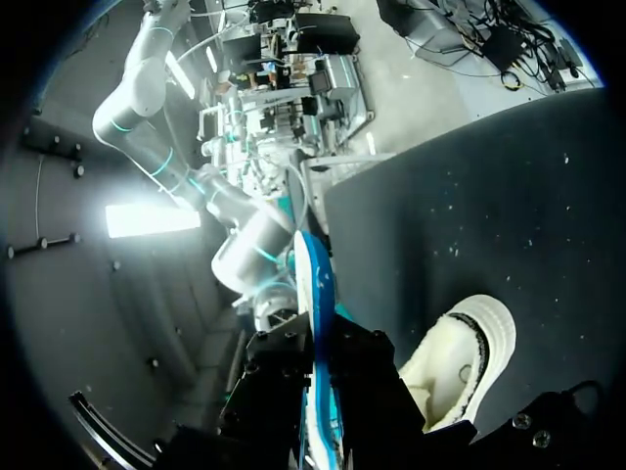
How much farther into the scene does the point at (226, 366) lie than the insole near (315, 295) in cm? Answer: 320.3 centimeters.
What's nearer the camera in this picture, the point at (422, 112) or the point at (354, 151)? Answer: The point at (422, 112).
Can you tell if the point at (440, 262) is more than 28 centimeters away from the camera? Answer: No.
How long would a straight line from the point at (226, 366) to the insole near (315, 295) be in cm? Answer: 447.1 centimeters.
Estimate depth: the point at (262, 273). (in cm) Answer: 36.8 centimeters.
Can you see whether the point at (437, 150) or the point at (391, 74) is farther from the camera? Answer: The point at (391, 74).
